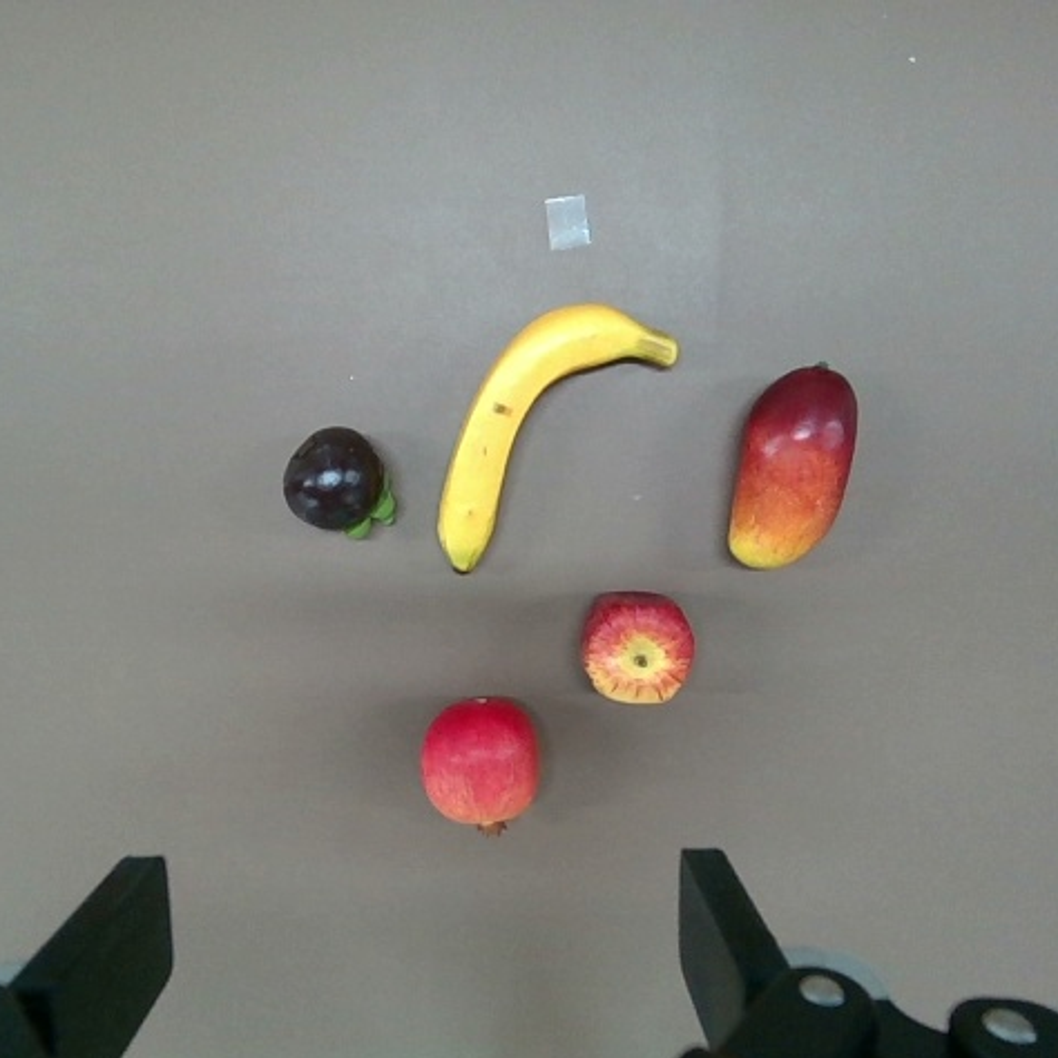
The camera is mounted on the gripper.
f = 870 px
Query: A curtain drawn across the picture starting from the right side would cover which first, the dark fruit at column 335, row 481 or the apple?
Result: The apple.
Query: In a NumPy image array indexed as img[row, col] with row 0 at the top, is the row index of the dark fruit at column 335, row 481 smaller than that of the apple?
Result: Yes.
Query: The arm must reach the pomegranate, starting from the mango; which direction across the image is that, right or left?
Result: Left.
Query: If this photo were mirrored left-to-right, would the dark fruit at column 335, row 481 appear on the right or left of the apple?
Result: Right.
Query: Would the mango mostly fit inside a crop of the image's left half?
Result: No.
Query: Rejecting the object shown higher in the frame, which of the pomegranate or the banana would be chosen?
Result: The pomegranate.
